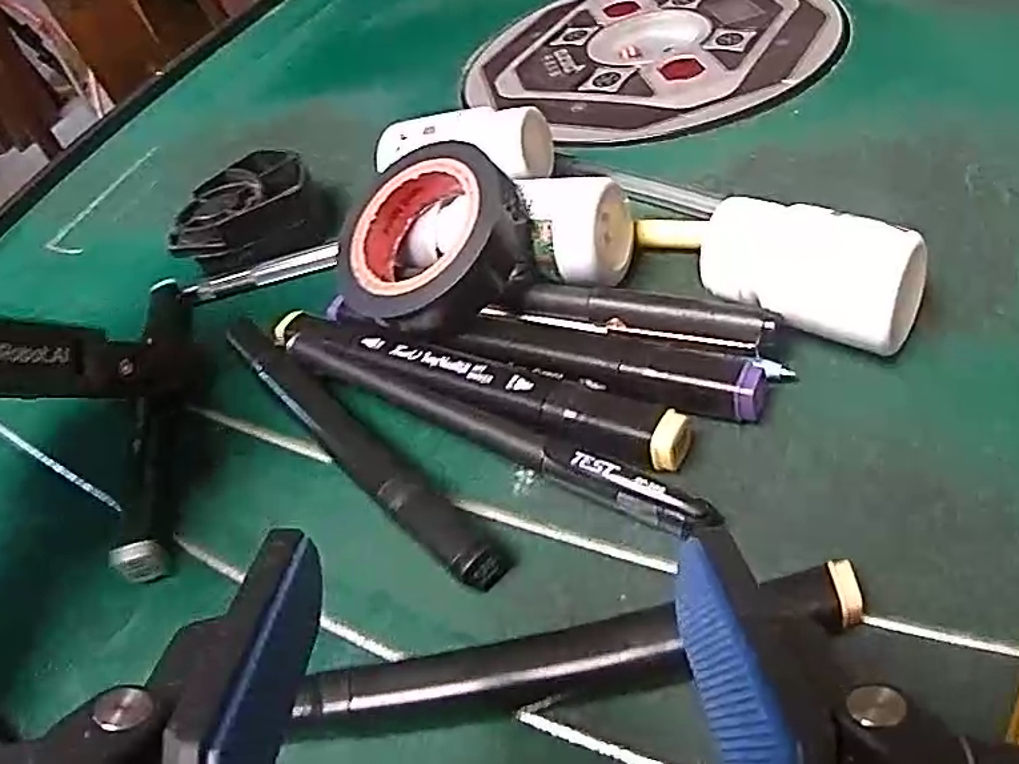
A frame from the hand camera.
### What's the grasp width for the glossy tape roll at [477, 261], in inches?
2.4 in

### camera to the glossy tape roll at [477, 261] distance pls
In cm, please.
22.6 cm

